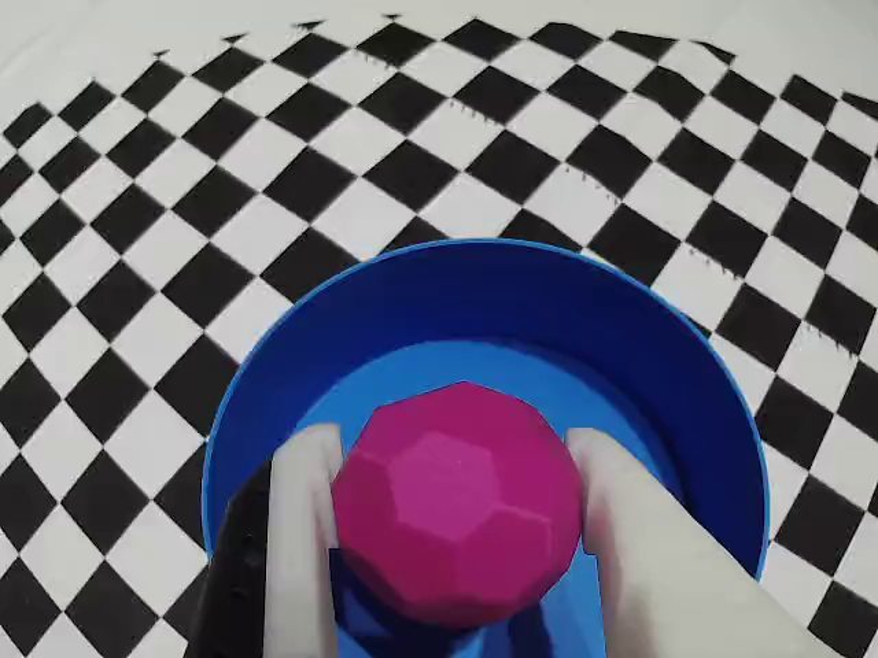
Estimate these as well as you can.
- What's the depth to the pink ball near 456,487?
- ~9.9cm
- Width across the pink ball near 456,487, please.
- ~3.7cm
